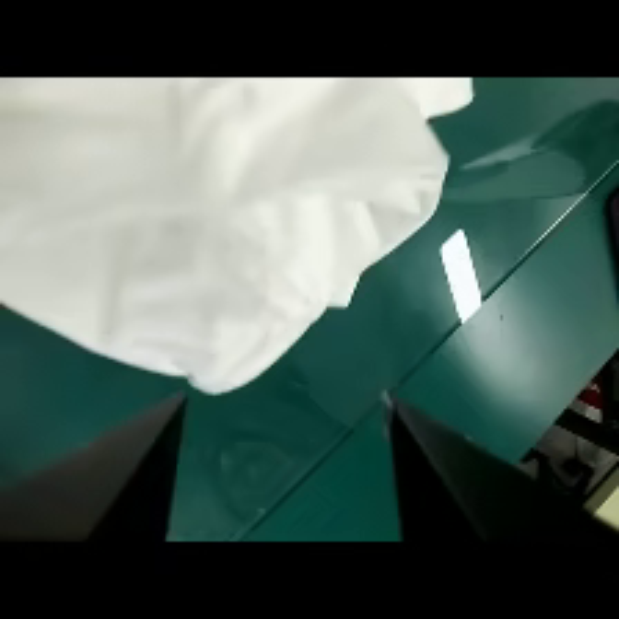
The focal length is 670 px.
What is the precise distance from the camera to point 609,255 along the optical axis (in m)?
0.52

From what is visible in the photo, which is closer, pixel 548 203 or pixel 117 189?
pixel 117 189

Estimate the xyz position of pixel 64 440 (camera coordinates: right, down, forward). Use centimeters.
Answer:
(-10.2, 5.5, 30.2)

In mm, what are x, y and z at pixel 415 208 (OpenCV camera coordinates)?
(75, -66, 392)

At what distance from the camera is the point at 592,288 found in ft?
1.70

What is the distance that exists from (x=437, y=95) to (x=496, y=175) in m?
0.07

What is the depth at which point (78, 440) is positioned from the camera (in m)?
0.31

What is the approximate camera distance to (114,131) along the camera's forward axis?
28.1cm

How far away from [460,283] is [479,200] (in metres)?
0.05

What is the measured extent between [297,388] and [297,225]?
0.09 meters

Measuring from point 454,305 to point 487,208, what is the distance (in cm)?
6.6

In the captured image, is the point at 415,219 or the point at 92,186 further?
the point at 415,219

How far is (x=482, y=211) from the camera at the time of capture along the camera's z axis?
0.43 m

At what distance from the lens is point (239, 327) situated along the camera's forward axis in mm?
338

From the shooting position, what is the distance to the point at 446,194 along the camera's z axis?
1.326 feet

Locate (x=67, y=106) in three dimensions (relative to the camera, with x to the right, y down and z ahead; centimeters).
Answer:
(-8.9, -8.6, 26.8)

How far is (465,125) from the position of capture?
400mm

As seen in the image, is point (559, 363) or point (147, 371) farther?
point (559, 363)

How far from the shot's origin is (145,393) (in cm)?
32.0

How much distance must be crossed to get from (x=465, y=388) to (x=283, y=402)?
152mm

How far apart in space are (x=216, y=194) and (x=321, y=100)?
0.07m
